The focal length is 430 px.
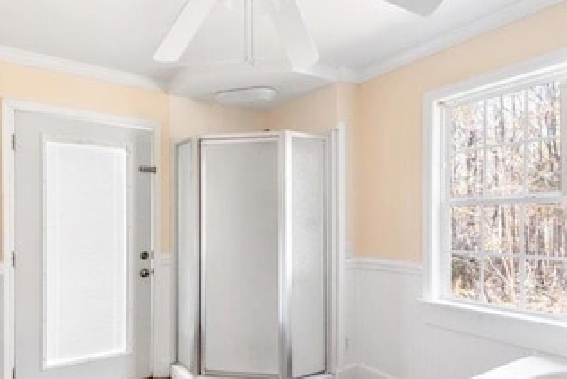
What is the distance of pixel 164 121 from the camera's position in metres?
3.44

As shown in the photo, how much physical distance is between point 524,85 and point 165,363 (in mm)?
3090

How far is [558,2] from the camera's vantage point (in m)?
2.17

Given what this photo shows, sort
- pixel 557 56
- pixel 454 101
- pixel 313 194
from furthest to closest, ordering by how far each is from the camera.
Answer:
pixel 313 194, pixel 454 101, pixel 557 56

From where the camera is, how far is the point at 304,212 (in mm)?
3121

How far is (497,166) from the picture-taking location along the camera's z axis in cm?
247

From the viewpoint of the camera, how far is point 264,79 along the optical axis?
3.26 meters

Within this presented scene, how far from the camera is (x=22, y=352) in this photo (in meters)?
2.73

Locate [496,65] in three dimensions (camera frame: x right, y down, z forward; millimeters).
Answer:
(1172, -668, 2422)

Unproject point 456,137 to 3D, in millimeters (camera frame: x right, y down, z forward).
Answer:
(1079, -309, 2700)

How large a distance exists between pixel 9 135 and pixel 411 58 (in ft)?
8.78

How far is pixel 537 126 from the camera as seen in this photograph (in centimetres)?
230

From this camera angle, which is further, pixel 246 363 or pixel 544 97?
pixel 246 363

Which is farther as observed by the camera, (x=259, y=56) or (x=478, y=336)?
(x=259, y=56)

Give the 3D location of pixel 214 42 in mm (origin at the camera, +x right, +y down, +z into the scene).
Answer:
(-438, -908, 2765)

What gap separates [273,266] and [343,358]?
0.89 meters

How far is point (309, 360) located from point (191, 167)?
167 cm

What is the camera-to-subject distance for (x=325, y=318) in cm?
313

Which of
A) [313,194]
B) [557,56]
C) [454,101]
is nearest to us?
[557,56]

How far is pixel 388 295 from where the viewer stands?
296 cm

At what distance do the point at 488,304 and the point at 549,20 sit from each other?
1517mm

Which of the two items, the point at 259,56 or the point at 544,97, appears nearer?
the point at 544,97

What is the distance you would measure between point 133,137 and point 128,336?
1.51m
